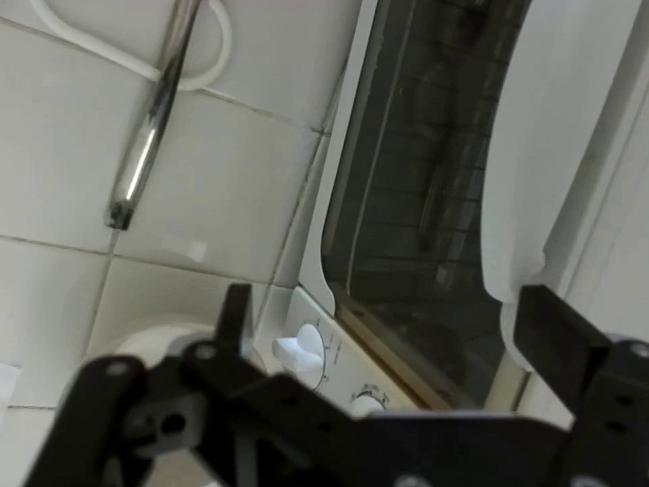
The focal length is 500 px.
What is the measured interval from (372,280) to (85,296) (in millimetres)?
179

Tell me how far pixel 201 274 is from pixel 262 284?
4.7cm

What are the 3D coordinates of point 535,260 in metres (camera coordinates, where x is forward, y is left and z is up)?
(0.169, -0.069, -0.005)

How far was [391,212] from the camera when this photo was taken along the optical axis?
0.980 ft

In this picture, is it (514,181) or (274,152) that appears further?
(274,152)

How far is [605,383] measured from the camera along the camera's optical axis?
0.323 feet

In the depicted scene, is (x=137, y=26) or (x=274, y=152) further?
(x=274, y=152)

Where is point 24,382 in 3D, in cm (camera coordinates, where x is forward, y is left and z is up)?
(30.1, 18.9, -8.8)

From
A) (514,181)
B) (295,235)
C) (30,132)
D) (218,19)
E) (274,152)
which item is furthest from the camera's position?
(295,235)

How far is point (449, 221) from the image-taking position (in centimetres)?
32.4

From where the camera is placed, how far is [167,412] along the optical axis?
11.0 cm

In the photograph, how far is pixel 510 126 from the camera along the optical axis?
0.151 metres

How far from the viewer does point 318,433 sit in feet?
0.271

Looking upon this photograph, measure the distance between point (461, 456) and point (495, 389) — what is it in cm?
11.5

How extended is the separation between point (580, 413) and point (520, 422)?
0.011 m

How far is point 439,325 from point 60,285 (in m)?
0.226

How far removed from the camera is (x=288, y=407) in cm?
8.8

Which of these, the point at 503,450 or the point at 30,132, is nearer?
the point at 503,450

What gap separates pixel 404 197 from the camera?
0.299 m

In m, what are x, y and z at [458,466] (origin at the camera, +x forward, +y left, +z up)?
(0.084, -0.022, -0.037)

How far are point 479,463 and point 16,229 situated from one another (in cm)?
27.7

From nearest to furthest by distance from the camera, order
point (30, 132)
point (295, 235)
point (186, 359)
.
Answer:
point (186, 359) → point (30, 132) → point (295, 235)

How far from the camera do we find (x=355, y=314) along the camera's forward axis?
28.3 cm
